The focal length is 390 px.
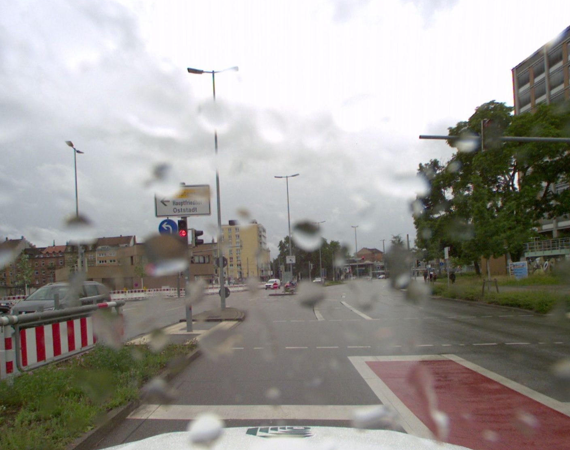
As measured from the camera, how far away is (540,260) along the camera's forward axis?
114 feet

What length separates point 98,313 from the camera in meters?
7.47

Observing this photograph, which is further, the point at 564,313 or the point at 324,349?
the point at 564,313

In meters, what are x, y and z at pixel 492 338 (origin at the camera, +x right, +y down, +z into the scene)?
(4.91, 2.69, 9.27)

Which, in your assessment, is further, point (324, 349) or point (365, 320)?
point (365, 320)

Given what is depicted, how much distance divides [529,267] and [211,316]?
3015 cm

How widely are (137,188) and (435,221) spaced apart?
41843mm

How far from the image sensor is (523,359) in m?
6.71

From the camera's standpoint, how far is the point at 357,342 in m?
9.17

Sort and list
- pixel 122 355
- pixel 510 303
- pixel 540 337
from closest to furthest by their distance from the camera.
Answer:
1. pixel 122 355
2. pixel 540 337
3. pixel 510 303

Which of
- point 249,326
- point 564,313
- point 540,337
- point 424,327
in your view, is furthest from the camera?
point 564,313

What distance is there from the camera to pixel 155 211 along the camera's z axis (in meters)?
11.8

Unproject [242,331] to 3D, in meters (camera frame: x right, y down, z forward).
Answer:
(-1.32, 3.23, 11.64)

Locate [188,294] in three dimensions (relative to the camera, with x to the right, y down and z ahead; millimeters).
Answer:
(-11817, 8368, 46889)

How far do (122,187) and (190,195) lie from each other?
1.98 m

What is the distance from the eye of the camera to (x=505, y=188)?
43.4 metres

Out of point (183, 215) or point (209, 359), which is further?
point (183, 215)

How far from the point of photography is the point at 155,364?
640cm

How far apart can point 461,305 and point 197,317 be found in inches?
522

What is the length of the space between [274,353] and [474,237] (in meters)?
15.6

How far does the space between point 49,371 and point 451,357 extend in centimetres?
668

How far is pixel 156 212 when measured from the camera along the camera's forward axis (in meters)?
12.1

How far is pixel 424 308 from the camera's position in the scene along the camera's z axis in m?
18.5
